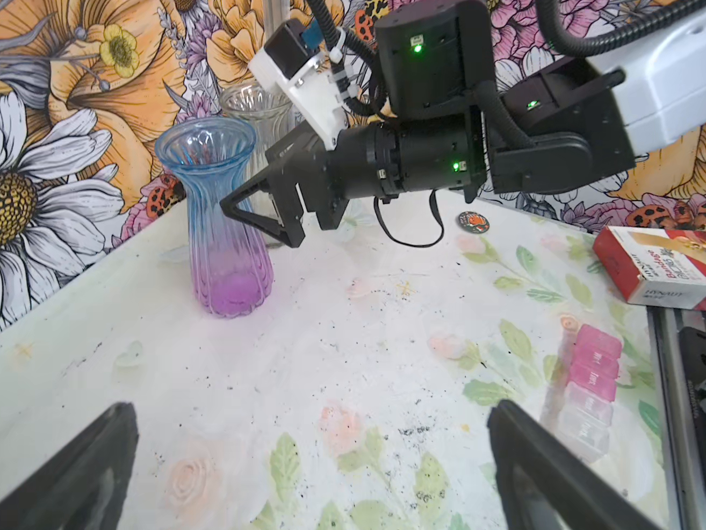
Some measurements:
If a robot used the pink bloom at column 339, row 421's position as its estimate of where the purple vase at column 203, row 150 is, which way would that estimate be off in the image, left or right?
right

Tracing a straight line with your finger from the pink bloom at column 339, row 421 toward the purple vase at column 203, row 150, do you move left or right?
left

